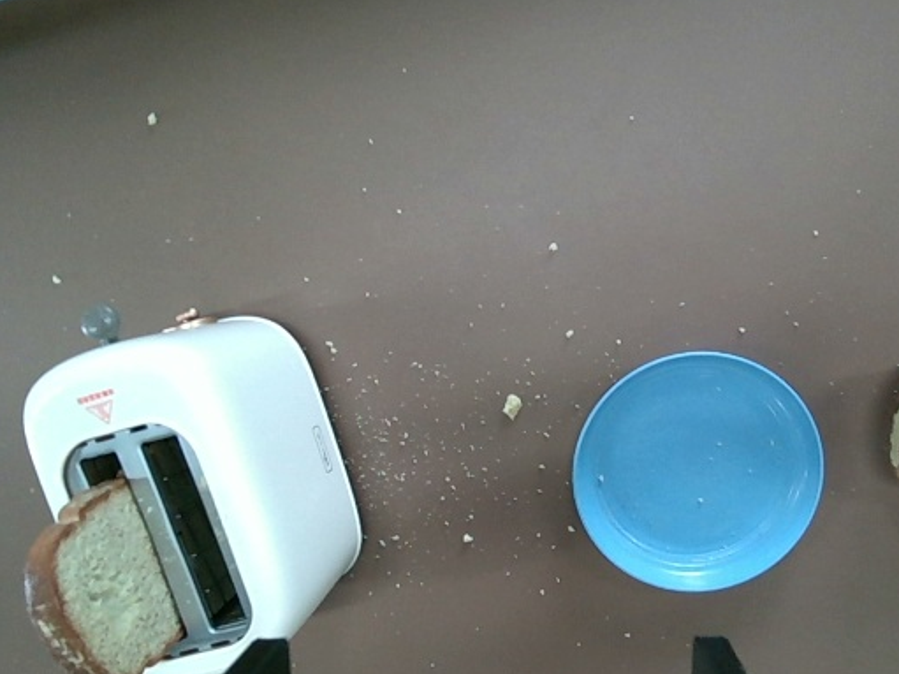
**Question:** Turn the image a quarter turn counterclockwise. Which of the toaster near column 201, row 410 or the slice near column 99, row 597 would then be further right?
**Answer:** The slice.

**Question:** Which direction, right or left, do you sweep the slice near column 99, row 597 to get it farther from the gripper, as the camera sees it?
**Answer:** Left.

